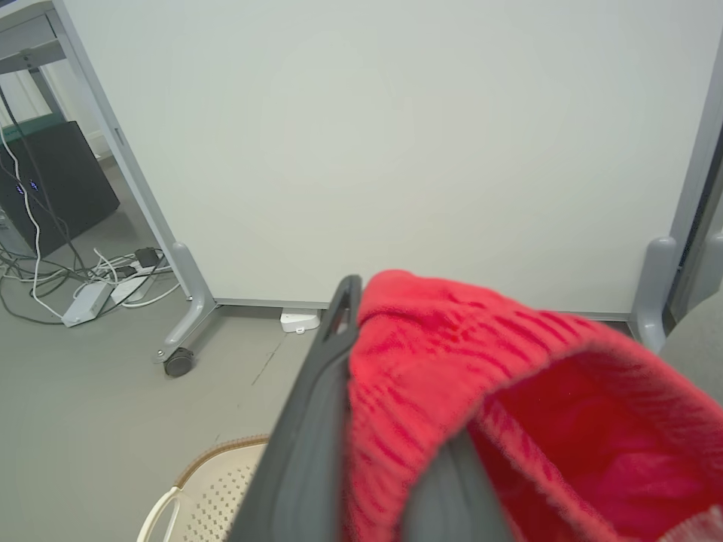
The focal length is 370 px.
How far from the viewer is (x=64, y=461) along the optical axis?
70.0 cm

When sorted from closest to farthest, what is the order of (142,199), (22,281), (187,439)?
(187,439)
(142,199)
(22,281)

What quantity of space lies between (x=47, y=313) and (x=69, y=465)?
70.7 centimetres

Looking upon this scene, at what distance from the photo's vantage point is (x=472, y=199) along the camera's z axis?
1.994 ft

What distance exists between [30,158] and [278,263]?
4.639 feet

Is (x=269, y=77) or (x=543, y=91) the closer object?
(x=543, y=91)

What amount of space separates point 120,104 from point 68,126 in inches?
58.38

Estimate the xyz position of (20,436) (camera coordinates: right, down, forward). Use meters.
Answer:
(-0.726, 0.352, 0.768)

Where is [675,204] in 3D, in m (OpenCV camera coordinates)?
(0.473, -0.101, 0.525)

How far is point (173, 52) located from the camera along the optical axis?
0.60 meters

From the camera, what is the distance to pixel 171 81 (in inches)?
24.92

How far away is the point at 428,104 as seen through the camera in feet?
1.78

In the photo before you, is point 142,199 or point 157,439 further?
point 142,199

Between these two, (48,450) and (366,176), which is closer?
(366,176)

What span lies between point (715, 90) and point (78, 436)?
47.97 inches

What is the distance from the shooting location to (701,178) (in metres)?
0.50

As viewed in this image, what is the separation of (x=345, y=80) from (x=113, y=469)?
2.590ft

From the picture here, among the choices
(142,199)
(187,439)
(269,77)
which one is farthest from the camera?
(142,199)

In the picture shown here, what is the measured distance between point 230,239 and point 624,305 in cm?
79.4

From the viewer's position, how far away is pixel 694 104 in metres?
0.45

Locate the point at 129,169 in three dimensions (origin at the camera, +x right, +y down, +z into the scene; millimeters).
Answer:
(-476, -208, 759)

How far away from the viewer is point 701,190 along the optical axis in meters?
0.51

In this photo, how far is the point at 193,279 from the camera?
35.38 inches
